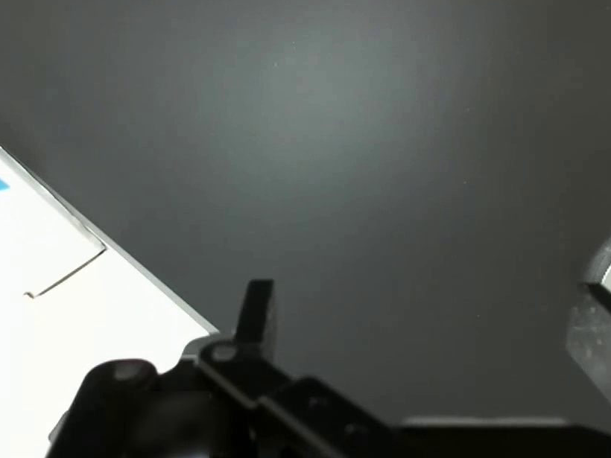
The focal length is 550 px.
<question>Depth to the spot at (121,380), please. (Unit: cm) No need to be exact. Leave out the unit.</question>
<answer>10</answer>
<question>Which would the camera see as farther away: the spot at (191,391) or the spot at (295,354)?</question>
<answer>spot at (295,354)</answer>
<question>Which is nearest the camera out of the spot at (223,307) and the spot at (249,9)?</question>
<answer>spot at (249,9)</answer>
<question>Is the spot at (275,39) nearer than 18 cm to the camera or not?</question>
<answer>No</answer>
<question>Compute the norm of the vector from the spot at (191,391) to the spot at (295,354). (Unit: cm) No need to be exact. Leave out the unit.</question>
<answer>45</answer>
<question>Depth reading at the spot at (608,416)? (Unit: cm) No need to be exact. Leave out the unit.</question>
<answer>48</answer>
